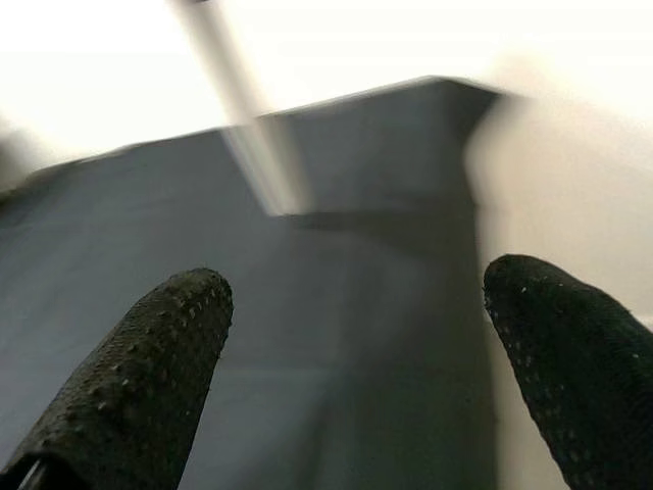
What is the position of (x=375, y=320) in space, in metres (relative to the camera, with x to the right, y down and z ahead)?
(0.033, 0.057, 0.314)

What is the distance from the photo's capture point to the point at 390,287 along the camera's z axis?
0.33 metres

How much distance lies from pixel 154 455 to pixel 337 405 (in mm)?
230

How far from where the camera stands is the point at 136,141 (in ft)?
2.58

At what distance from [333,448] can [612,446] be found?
225 mm

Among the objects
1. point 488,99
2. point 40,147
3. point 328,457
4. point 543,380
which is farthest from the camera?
point 40,147

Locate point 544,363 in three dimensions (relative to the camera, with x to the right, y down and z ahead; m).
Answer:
(0.040, 0.022, 0.078)

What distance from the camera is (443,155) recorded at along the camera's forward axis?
0.42 metres

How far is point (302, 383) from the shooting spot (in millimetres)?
300

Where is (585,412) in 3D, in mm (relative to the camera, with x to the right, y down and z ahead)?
(41, 27, 67)

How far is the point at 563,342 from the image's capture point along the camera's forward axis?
0.07m

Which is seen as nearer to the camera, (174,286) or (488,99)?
(174,286)

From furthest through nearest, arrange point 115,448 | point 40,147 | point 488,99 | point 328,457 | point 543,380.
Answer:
point 40,147
point 488,99
point 328,457
point 543,380
point 115,448

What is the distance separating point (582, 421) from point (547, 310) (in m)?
0.02

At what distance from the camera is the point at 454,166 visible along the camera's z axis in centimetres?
40.3

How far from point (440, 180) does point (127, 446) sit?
37.4 cm

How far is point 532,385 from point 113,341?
3.05 inches

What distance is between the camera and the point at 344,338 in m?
0.31

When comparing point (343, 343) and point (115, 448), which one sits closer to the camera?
point (115, 448)

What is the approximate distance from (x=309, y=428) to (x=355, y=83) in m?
0.45

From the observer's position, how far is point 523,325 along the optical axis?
0.08m

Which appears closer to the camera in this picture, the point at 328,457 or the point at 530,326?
the point at 530,326

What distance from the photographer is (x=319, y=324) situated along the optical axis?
0.33 metres
